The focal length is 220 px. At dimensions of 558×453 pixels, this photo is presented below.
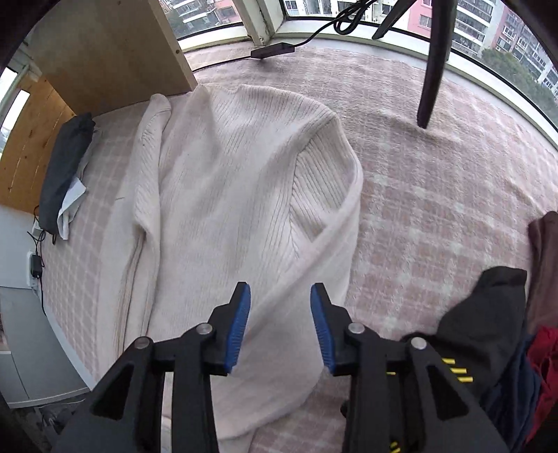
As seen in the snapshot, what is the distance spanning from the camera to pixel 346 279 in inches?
6.97

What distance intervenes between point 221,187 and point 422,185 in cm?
21.3

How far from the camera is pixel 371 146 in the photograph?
0.20m

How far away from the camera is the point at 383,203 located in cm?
19.3

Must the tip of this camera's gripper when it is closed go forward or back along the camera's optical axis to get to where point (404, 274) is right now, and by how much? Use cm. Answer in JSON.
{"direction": "forward", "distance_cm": 4.7}

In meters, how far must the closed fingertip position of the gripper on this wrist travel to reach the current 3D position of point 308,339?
0.07

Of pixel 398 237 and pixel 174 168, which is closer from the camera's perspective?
pixel 398 237

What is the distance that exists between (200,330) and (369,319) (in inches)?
6.25

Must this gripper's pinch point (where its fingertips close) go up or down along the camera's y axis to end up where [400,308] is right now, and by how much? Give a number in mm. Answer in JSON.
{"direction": "down", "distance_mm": 33}

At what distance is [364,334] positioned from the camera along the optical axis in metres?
0.07

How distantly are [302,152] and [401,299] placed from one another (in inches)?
6.67

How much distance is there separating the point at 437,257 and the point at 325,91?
236 mm

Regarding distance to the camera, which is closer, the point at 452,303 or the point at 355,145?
the point at 452,303

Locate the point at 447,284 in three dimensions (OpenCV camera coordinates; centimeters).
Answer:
(17.0, 5.1, 16.3)

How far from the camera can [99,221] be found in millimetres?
289

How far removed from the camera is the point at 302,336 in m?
0.17

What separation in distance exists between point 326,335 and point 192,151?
0.25 meters

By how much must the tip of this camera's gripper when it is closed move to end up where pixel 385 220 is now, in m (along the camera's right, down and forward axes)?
(0.102, -0.050, 0.061)

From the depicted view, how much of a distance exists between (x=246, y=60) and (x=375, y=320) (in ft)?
1.36

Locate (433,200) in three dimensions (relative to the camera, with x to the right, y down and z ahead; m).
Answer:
(0.162, -0.036, 0.180)

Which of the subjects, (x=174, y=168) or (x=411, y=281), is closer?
(x=411, y=281)

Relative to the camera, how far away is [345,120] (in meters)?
0.22

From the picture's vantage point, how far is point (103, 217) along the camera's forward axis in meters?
0.29

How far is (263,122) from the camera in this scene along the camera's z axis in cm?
21.8

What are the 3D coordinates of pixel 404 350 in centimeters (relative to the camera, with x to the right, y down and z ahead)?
(5.2, 4.8, 6.9)
